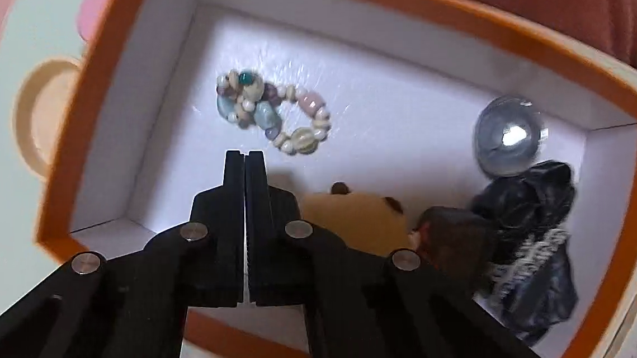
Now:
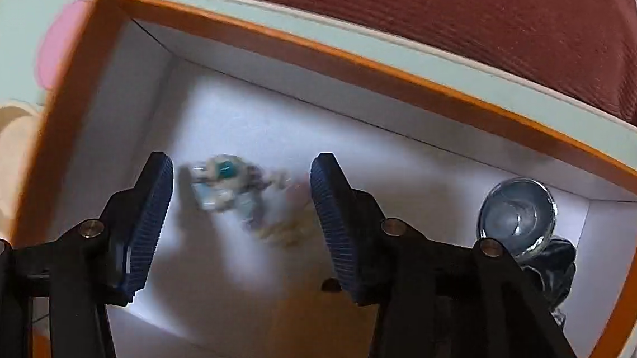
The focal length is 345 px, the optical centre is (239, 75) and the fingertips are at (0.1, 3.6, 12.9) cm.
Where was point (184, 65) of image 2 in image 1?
[209, 9]
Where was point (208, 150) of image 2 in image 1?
[229, 70]
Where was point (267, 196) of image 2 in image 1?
[282, 109]
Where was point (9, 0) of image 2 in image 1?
out of view
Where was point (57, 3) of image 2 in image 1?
out of view
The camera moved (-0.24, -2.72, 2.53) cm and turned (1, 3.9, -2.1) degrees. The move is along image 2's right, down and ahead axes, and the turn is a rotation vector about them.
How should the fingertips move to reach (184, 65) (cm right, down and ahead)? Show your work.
Same point in image 1: (209, 9)
Lens distortion: small
With the camera's turn undone = (209, 9) rotated by (-1, -3.9, 2.1) degrees = (188, 13)
Shift in y = 13 − 65 = -52 px
Pixels from centre = 13 − 75 = -62 px
Depth = (focal length × move down − pixels from centre × move ahead) ÷ shift = (345 × (-2.72) − (-62) × 2.53) ÷ (-52) = (-938.4 − (-156.86)) ÷ (-52) = -781.54 ÷ (-52) = 15.0 cm
Right of the camera = (x − centre x) × depth ÷ focal length = (184 − 239) × 15.0 ÷ 345 = -2.4 cm
Down from the camera = (y − centre y) × depth ÷ focal length = (65 − 75) × 15.0 ÷ 345 = -0.4 cm
From the fingertips = (right, down, depth) − fingertips = (-2.4, -0.4, 15.0) − (0.1, 3.6, 12.9) = (-2.5, -4.0, 2.1) cm
Would closing now pinch that exact spot? no
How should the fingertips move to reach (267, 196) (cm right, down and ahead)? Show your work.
Same point in image 1: (282, 109)
Lens distortion: small
With the camera's turn undone = (282, 109) rotated by (-1, -3.9, 2.1) degrees = (257, 116)
Shift in y = 116 − 196 = -80 px
Pixels from centre = 116 − 75 = 41 px
Depth = (focal length × move down − pixels from centre × move ahead) ÷ shift = (345 × (-2.72) − 41 × 2.53) ÷ (-80) = (-938.4 − 103.73) ÷ (-80) = -1042.13 ÷ (-80) = 13.0 cm
Right of the camera ≈ 1.1 cm
Down from the camera ≈ 4.8 cm
From the fingertips = (right, down, depth) − fingertips = (1.1, 4.8, 13.0) − (0.1, 3.6, 12.9) = (1.0, 1.2, 0.1) cm
Would closing now pinch that exact spot? maybe
